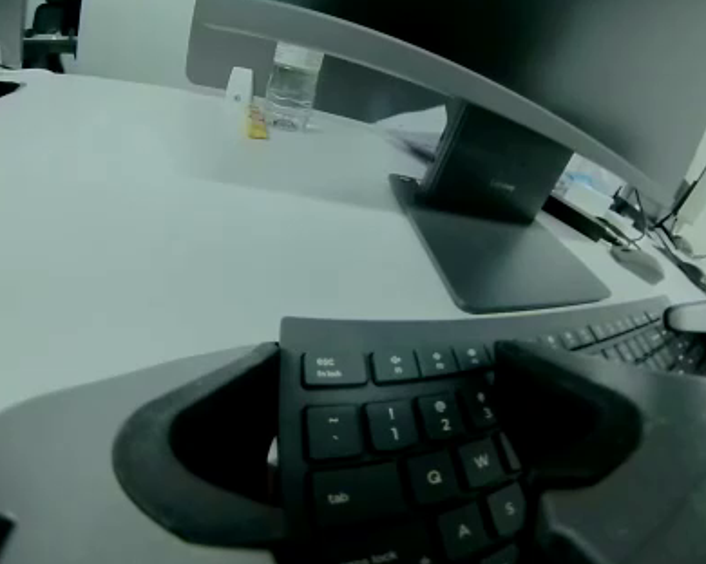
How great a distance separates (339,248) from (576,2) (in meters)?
0.226

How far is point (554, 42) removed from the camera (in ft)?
0.304

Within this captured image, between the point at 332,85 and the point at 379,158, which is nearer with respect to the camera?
the point at 379,158

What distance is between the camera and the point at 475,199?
10.04 inches

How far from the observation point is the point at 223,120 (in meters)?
0.311

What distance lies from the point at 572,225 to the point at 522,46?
0.396 meters

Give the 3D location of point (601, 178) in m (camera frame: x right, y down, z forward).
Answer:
(0.559, -0.205, 0.433)

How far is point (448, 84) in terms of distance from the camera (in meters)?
0.111

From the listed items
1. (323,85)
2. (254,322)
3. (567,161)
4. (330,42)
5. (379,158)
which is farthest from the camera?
(323,85)

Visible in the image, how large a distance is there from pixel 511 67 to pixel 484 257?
14.5cm

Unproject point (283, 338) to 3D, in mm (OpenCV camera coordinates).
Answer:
(-26, 22, 107)

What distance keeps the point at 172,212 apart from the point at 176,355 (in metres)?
0.105

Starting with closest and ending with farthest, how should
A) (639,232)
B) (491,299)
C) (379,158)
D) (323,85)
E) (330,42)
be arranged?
(330,42)
(491,299)
(379,158)
(323,85)
(639,232)

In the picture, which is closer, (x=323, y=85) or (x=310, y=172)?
(x=310, y=172)

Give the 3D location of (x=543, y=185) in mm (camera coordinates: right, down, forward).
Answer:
(219, -103, 253)

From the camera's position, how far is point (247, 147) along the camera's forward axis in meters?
0.268

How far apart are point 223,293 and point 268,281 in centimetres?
2.5

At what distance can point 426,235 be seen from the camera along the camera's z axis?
0.209 metres

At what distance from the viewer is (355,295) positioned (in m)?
0.160

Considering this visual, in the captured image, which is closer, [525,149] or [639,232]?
[525,149]

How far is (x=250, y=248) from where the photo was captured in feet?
0.546

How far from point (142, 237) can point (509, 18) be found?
9.61 inches

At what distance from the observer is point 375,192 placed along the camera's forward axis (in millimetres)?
262
